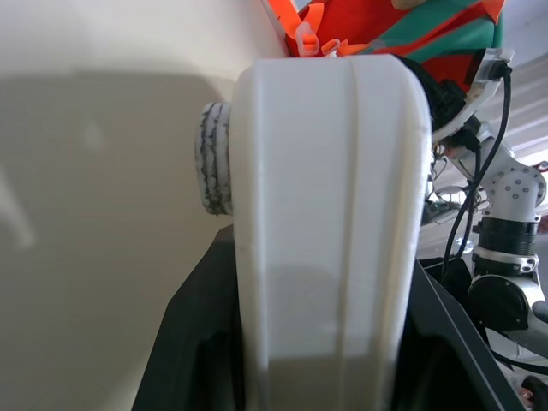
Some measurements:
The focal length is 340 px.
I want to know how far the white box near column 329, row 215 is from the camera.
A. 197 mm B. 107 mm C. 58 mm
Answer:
C
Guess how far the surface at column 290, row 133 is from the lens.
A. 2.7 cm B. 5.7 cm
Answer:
B
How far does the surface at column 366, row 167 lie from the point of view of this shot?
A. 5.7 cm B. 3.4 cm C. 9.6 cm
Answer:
A
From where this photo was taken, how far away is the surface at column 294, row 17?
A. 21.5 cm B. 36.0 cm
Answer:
B
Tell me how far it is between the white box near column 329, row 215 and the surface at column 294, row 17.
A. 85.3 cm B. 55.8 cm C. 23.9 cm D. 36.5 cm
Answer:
D
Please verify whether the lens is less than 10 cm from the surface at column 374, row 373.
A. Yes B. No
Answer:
A
